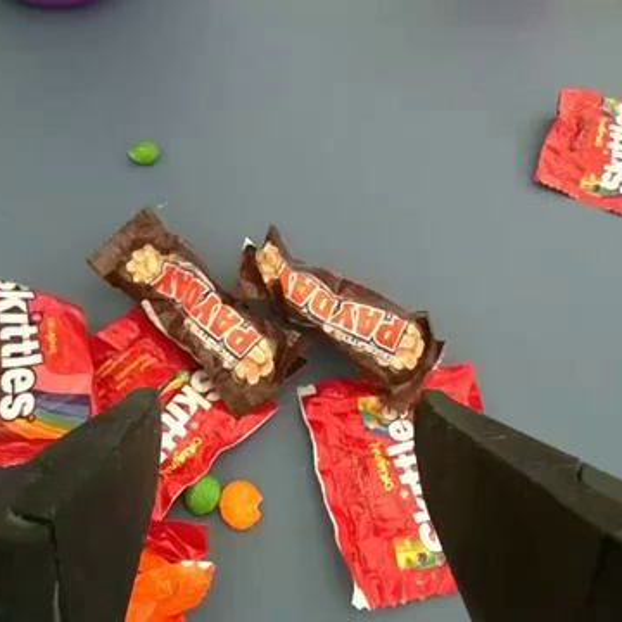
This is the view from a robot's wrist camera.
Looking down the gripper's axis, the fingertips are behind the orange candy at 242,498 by 6.9 cm.
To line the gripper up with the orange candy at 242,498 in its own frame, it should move 1.0 cm to the left and 7.7 cm down.
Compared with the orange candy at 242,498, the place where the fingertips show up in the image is higher.
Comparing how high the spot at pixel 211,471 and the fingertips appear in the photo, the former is lower.
